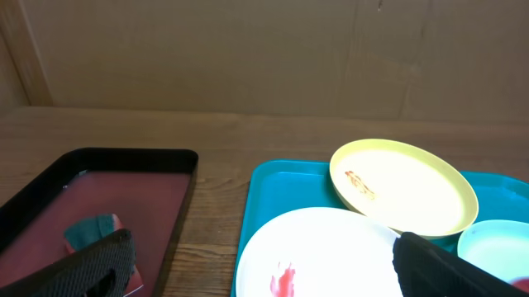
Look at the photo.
1. Of the two objects the yellow-green plate at (397, 185) and the tray at (291, 184), which is at the greater distance from the gripper's fingertips?
the yellow-green plate
2. Tell me whether the yellow-green plate at (397, 185) needs to go down or up in the image to reach the white plate at (324, 244).
down
3. Relative to the white plate at (324, 244), is the gripper on the left side? Return a boolean.
true
